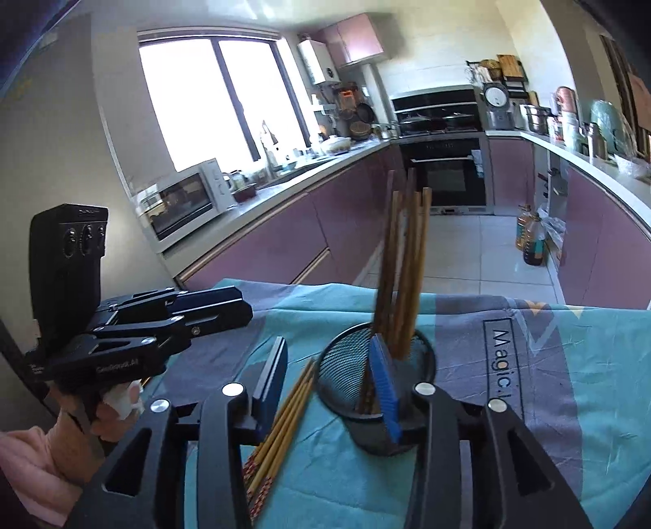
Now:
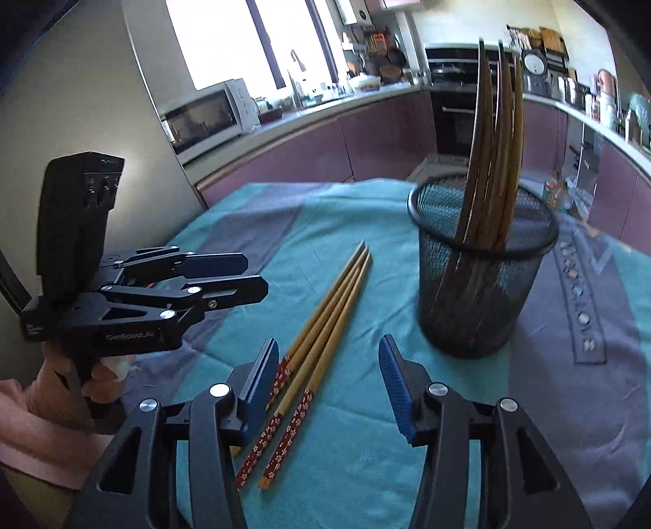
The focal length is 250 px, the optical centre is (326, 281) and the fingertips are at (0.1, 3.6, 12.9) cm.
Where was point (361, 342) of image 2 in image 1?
[306, 442]
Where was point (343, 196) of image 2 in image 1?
[300, 307]
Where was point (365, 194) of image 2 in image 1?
[319, 304]
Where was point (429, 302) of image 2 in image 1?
[355, 412]
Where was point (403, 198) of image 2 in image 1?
[350, 307]
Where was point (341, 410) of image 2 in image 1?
[292, 490]
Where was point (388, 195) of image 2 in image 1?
[338, 306]
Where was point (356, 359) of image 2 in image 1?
[302, 455]
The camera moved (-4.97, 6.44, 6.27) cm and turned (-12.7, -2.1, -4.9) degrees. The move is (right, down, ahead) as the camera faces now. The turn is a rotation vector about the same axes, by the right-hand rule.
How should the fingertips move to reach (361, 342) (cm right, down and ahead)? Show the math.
In image 1: (306, 442)
Lens distortion: too large to triangulate
Estimated depth ≈ 18.2 cm
Right of the camera = (x - centre x) * depth / focal length = (361 - 326) * 18.2 / 250 = 2.5 cm
Down from the camera = (y - centre y) * depth / focal length = (342 - 281) * 18.2 / 250 = 4.4 cm
Offset = (right, down, depth) - fingertips = (2.5, 4.4, 18.2) - (0.1, 3.6, 12.9) = (2.4, 0.8, 5.3) cm
Would closing now pinch that exact spot? no
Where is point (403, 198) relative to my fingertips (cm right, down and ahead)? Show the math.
In image 1: (350, 307)
Lens distortion: too large to triangulate
Estimated depth ≈ 29.1 cm
Right of the camera ≈ 9.7 cm
Down from the camera ≈ -10.4 cm
Offset = (right, down, depth) - fingertips = (9.7, -10.4, 29.1) - (0.1, 3.6, 12.9) = (9.6, -14.0, 16.2) cm
Would closing now pinch that exact spot? no
